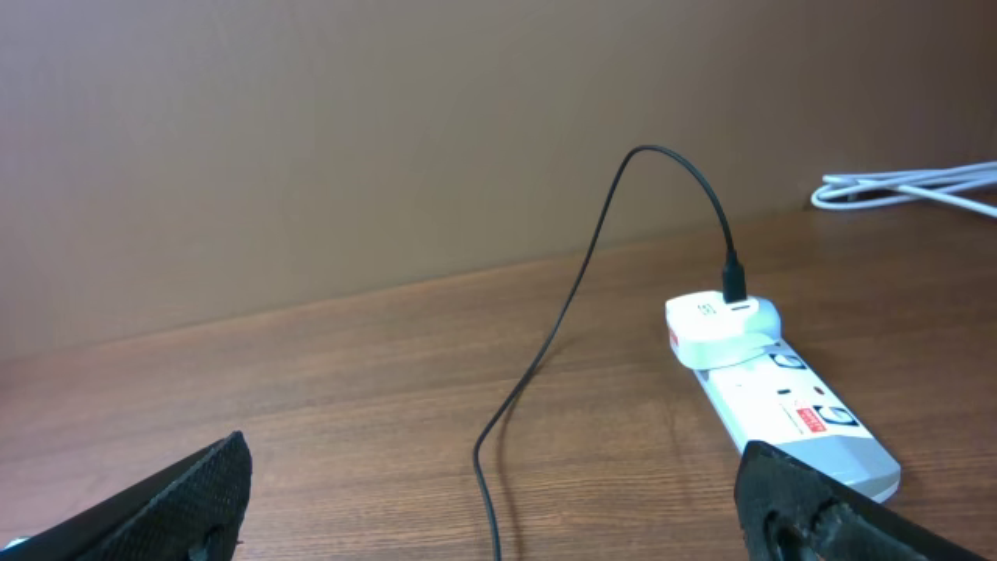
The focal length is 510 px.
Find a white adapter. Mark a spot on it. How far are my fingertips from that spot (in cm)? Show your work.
Where the fingertips would meet: at (492, 464), depth ≈ 9.5 cm
White adapter: at (722, 332), depth ≈ 33.1 cm
Ahead = object depth − fingertip depth = 33.1 − 9.5 = 23.6 cm
Right of the fingertips ≈ 15.0 cm
Down from the fingertips ≈ 0.0 cm
Straight-line distance = √(ahead² + right² + down²) = √(23.6² + 15.0² + 0.0²) = 28.0 cm
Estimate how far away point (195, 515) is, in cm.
7.8
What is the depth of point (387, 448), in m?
0.38
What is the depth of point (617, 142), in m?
0.57
